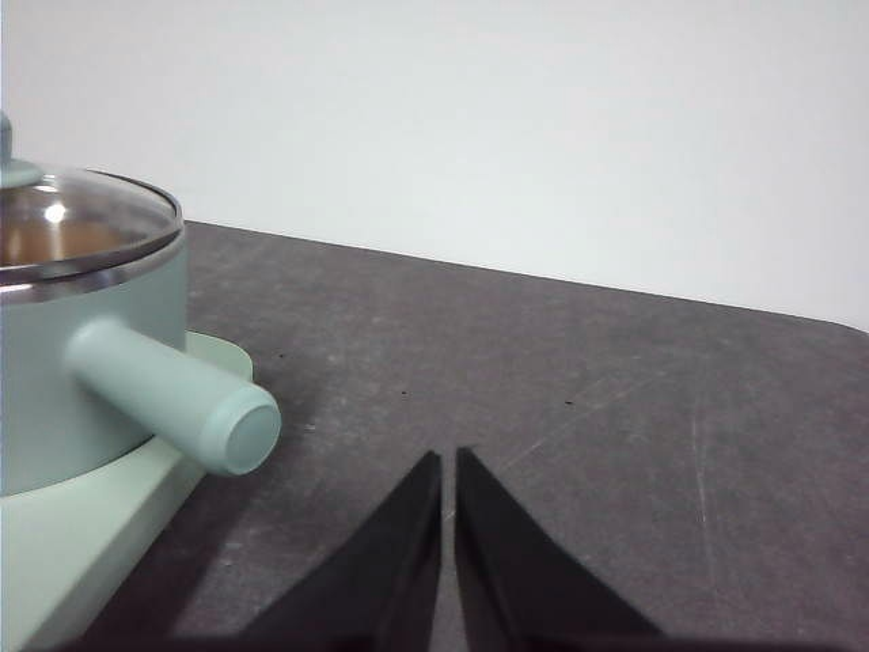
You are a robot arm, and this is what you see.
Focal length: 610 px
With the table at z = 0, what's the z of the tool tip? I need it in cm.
Approximately 15.7cm
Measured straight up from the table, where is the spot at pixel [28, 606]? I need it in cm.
Approximately 5.6cm
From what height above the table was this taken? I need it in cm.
Approximately 23.4cm
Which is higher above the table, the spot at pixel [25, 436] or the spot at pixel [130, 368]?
The spot at pixel [130, 368]
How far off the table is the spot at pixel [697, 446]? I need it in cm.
Approximately 0.0cm
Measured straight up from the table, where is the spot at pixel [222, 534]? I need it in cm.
Approximately 0.0cm
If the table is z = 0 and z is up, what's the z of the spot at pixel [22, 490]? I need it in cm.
Approximately 5.7cm
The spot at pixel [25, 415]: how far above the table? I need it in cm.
Approximately 9.0cm
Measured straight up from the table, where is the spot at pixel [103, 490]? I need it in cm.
Approximately 5.5cm
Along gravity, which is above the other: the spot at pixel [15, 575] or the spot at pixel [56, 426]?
The spot at pixel [56, 426]
